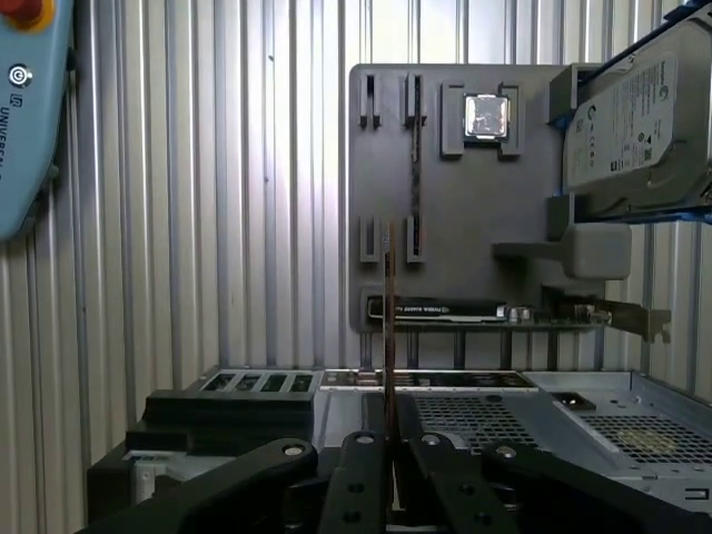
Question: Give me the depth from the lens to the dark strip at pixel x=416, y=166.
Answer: 34.6 cm

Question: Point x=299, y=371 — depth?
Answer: 35.9 cm

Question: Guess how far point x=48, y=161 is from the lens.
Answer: 32.5 cm

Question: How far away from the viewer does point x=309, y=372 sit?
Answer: 35.5 cm

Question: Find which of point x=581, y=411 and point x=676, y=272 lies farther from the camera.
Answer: point x=676, y=272

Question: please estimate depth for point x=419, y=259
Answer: 33.5 cm

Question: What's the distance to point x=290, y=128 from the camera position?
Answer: 35.7 cm

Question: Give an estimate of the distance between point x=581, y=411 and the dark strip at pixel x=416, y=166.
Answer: 21.8 cm

